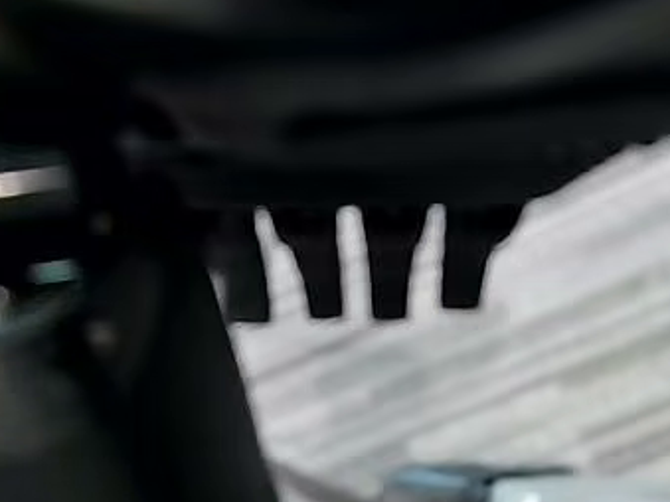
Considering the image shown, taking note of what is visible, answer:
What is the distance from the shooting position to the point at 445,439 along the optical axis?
1.995 feet

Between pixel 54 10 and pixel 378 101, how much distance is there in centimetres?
2.9

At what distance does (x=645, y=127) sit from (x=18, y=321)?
65 mm

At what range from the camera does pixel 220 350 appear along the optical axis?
2.87 inches

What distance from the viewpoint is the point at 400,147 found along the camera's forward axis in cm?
6.8

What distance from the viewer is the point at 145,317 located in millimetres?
65

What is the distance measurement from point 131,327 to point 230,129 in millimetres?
23

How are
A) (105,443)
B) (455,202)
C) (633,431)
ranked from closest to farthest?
(105,443), (455,202), (633,431)

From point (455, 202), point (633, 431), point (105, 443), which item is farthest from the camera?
point (633, 431)

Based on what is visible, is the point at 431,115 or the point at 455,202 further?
the point at 455,202

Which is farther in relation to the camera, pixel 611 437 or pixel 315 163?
pixel 611 437

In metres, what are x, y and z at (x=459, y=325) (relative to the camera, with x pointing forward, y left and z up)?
(0.627, -0.133, -0.080)

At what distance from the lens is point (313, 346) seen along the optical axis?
64.1cm

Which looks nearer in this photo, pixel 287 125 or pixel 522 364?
pixel 287 125

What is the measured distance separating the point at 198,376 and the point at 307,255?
6.0 centimetres

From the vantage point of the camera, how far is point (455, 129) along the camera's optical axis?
64 mm

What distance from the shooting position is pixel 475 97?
0.194ft

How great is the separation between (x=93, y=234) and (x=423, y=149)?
37 mm

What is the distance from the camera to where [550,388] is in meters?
0.604

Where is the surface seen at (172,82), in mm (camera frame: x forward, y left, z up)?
(60, 15, 16)

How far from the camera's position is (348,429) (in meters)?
0.619

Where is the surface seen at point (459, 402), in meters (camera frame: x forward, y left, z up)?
(0.613, -0.132, -0.161)
